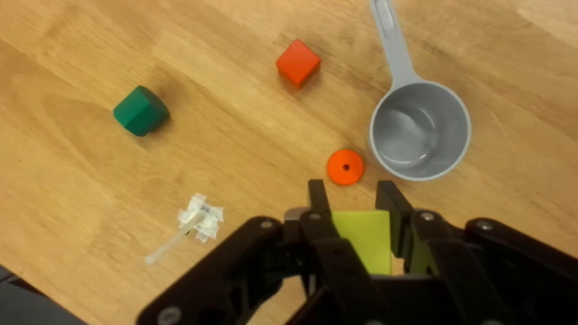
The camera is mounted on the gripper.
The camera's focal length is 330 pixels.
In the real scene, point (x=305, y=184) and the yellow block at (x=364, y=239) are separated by 21 cm, point to point.
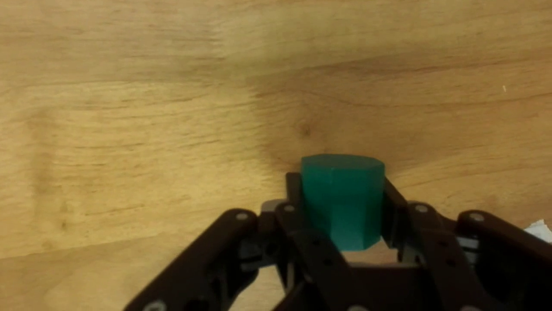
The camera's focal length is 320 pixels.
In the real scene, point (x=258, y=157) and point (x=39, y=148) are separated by 12 cm, point to point.
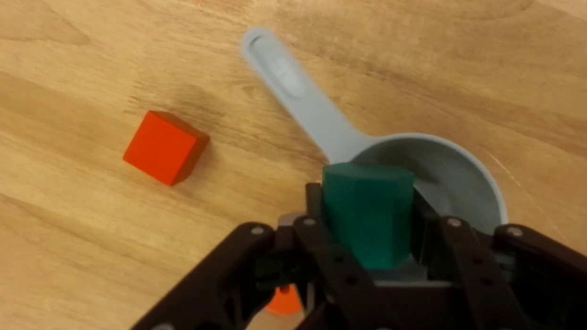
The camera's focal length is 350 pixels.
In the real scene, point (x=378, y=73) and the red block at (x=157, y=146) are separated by 14 cm, point to point.
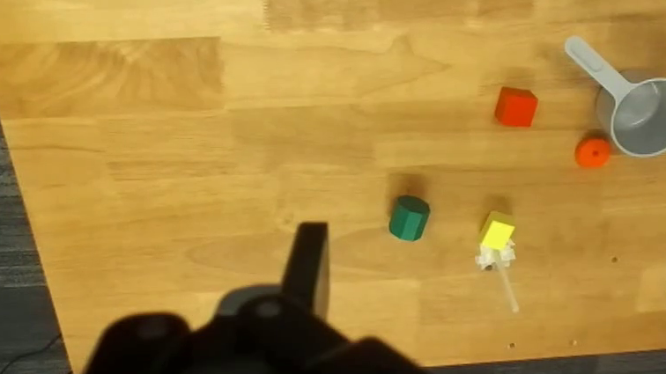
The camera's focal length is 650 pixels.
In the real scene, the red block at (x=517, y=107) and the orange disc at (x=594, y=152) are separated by 12 cm, point to point.
